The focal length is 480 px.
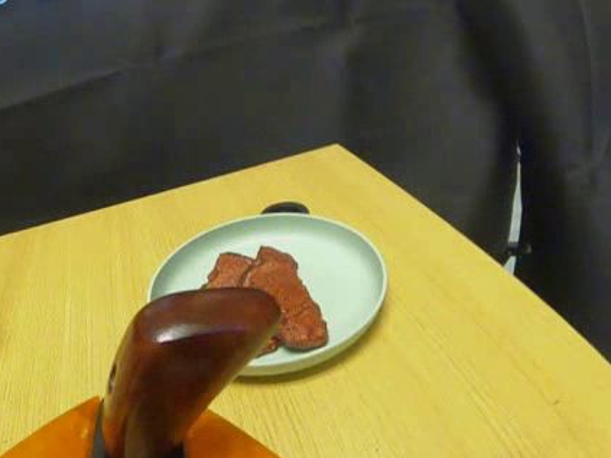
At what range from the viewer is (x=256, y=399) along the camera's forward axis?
298 mm

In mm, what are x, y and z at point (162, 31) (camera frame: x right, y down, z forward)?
(-189, -329, 601)

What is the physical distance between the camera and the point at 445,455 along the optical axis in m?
0.243

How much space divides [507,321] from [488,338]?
0.081ft

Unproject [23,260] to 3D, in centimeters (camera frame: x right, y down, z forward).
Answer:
(-32.9, 4.8, 47.8)

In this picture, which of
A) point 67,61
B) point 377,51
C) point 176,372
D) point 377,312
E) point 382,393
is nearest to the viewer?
point 176,372

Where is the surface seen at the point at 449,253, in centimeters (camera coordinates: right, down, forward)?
(13.4, 2.6, 40.9)

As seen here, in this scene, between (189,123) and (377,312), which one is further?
(189,123)

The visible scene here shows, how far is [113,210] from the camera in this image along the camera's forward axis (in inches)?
22.23

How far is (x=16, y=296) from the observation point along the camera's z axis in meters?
0.416

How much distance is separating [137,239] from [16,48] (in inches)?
15.28

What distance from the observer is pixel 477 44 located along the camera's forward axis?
68.8cm

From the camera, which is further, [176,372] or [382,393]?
[382,393]

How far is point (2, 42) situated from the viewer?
52.1cm

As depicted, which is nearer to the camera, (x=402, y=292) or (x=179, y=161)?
(x=402, y=292)

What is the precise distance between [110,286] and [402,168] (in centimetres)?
55.4

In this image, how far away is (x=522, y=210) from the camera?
754 millimetres

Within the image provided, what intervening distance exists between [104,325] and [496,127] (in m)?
0.726

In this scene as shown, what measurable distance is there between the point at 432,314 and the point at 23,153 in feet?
2.055

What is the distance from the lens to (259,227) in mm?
442

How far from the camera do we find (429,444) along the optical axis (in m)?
0.252

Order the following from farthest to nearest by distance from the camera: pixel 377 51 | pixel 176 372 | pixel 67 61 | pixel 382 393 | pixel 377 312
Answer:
pixel 377 51 → pixel 67 61 → pixel 377 312 → pixel 382 393 → pixel 176 372

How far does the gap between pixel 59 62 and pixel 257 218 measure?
422 millimetres
